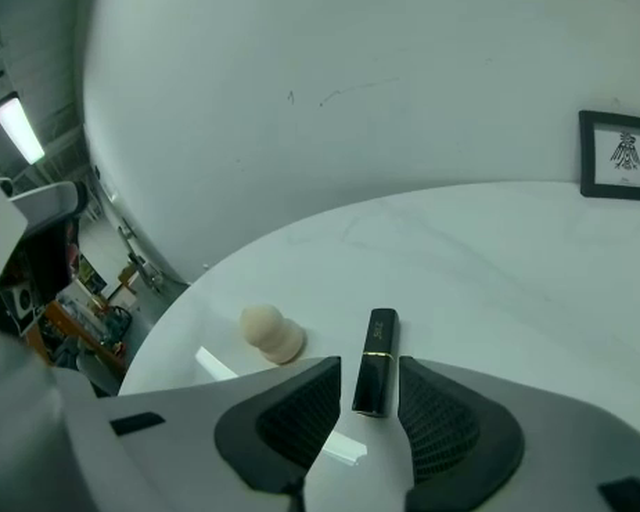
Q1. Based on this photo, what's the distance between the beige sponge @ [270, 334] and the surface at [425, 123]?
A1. 33.2 centimetres.

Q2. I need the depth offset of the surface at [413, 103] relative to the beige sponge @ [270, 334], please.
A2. 8.5 centimetres.

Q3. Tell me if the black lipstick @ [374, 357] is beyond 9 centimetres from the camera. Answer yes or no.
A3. Yes.

